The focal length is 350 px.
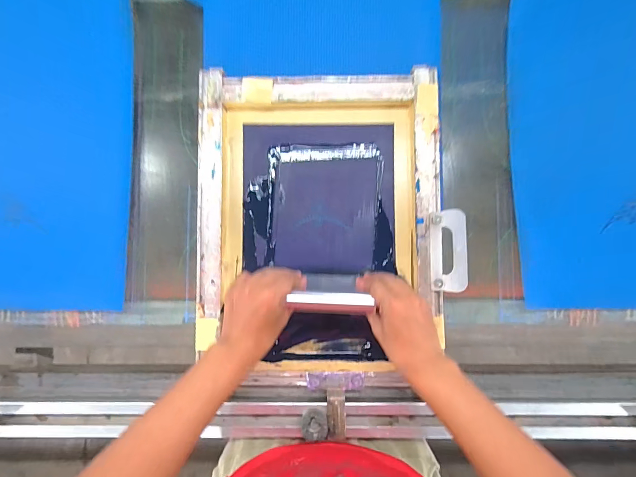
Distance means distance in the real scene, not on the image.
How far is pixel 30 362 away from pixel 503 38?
0.95 metres

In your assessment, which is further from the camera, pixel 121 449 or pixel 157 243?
pixel 157 243

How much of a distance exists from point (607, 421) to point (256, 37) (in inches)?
31.93

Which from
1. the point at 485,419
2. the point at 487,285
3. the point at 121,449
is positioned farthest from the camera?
the point at 487,285

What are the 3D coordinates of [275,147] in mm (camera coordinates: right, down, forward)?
(-68, -147, 564)

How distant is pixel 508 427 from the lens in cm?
35.5

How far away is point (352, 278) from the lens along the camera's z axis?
0.52 meters

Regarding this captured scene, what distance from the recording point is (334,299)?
459 mm

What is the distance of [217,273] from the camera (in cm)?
53.7

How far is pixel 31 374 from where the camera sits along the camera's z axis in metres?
0.55

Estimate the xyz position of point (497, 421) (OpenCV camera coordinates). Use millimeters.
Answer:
(185, 189, 359)

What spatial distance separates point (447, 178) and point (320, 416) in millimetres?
413

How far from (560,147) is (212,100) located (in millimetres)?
634

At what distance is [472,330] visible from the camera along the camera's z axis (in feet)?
1.79

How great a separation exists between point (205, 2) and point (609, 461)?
5.744 feet

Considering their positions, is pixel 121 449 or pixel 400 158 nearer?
pixel 121 449

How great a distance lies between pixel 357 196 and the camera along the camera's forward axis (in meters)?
0.56

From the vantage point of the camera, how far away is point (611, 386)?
0.54 meters

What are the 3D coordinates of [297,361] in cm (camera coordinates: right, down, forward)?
(-3.2, 18.6, 52.6)

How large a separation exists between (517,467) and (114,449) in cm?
37.5

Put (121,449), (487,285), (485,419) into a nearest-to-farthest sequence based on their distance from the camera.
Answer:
(121,449)
(485,419)
(487,285)

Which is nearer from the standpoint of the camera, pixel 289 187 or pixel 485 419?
pixel 485 419

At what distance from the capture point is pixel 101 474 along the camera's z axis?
299 mm
